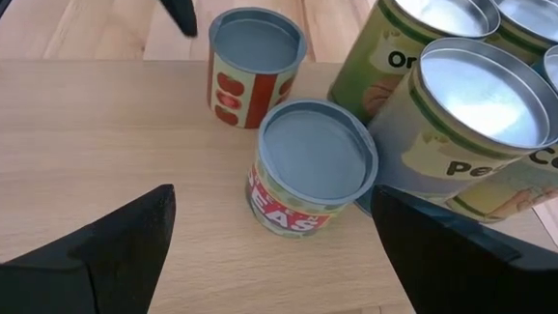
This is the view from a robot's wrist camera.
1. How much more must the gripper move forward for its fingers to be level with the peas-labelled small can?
approximately 1.9 inches
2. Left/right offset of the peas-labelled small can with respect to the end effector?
right by 0.9 inches
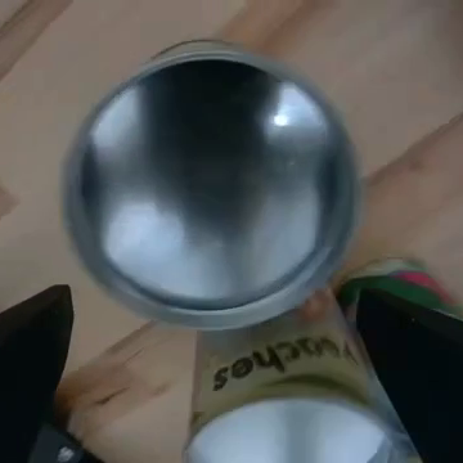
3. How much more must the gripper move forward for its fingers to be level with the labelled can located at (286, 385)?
approximately 0.2 inches
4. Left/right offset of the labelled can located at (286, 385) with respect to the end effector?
right by 0.8 inches
